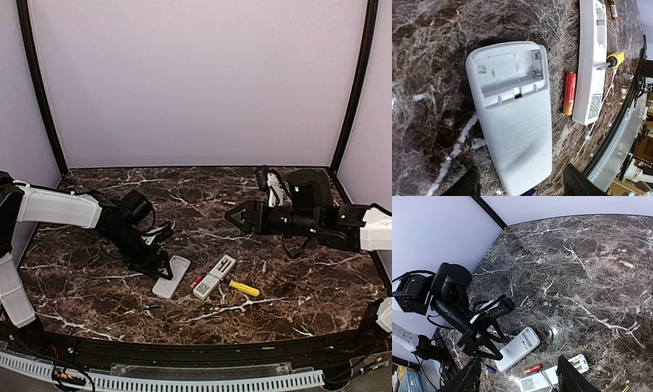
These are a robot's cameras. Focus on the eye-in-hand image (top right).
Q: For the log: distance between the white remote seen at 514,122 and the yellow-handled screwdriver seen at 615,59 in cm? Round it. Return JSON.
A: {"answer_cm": 16}
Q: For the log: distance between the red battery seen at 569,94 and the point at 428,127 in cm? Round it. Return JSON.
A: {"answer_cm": 13}
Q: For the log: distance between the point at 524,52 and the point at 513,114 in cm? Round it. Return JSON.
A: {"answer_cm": 4}
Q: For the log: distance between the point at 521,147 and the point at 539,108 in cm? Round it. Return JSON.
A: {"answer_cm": 3}
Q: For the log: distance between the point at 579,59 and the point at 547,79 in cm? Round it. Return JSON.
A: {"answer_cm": 6}
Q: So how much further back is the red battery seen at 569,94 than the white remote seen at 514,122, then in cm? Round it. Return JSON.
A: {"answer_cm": 4}
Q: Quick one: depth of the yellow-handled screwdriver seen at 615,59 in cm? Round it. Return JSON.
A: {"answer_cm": 15}
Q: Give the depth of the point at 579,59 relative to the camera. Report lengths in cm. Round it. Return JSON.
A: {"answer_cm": 14}
